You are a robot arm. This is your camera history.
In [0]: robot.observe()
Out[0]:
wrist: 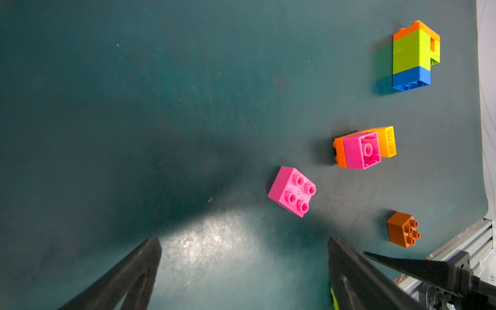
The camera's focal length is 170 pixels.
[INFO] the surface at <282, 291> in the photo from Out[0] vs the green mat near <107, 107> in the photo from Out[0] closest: The green mat near <107, 107> in the photo from Out[0].
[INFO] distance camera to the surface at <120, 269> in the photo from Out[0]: 7 cm.
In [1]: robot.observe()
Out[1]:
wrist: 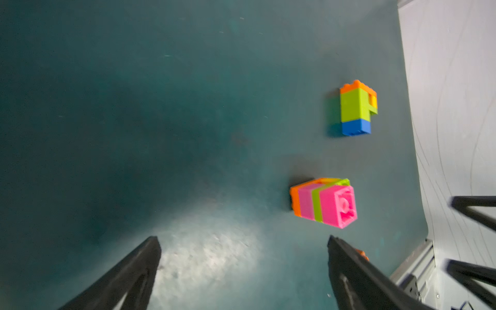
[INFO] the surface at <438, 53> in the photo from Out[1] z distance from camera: 49 cm.
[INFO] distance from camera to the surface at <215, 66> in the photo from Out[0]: 14 cm.
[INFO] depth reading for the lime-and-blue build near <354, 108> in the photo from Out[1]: 27 cm.
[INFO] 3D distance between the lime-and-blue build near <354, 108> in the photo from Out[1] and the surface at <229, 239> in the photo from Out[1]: 26 cm.
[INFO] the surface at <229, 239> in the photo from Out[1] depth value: 16 cm.
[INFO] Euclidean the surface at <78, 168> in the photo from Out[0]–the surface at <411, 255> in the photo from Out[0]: 42 cm.
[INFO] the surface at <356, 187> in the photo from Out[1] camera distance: 30 cm.
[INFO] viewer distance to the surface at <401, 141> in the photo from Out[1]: 44 cm.
